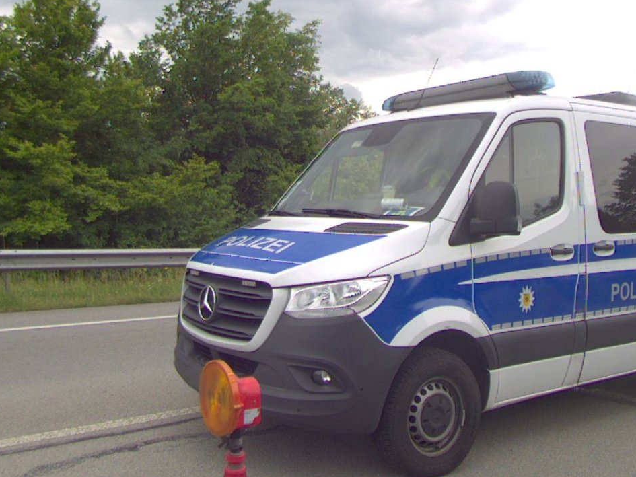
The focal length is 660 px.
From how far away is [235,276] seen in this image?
3816mm

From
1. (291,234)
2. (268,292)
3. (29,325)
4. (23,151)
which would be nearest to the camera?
(268,292)

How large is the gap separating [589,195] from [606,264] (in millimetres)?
486

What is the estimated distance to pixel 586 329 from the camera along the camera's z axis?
15.7 ft

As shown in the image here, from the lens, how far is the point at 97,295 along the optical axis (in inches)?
392

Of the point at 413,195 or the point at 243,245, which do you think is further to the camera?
the point at 413,195

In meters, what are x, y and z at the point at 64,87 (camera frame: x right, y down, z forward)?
(-6.39, -3.66, 16.18)

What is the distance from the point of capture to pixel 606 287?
493 cm

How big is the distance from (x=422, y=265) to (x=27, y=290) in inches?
341

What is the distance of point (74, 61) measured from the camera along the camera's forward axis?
1636cm

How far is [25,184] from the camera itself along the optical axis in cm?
1397

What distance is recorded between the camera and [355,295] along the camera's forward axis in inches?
141

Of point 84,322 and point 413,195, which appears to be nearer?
point 413,195

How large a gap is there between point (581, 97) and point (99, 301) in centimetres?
697

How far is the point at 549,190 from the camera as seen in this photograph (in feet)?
15.4

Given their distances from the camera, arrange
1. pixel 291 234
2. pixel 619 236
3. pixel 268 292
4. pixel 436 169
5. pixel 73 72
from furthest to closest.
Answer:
pixel 73 72
pixel 436 169
pixel 619 236
pixel 291 234
pixel 268 292

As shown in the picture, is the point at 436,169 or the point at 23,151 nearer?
the point at 436,169

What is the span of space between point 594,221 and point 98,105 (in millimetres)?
15196

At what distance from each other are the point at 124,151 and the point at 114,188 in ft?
6.25

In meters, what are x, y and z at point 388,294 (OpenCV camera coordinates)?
(0.37, 0.29, 3.60)

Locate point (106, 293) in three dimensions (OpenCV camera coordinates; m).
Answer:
(-3.27, 0.82, 10.07)

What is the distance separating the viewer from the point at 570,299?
15.2 feet

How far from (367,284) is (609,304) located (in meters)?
2.34
